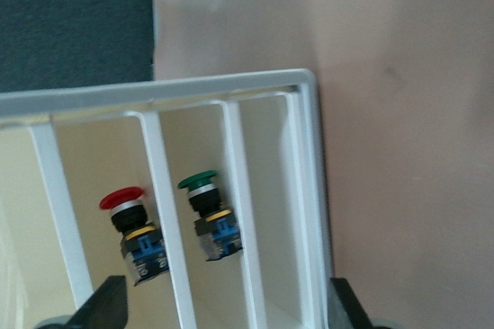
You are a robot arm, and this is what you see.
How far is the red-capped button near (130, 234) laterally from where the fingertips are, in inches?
left 3.5 inches

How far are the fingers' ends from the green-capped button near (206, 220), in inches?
5.6 inches

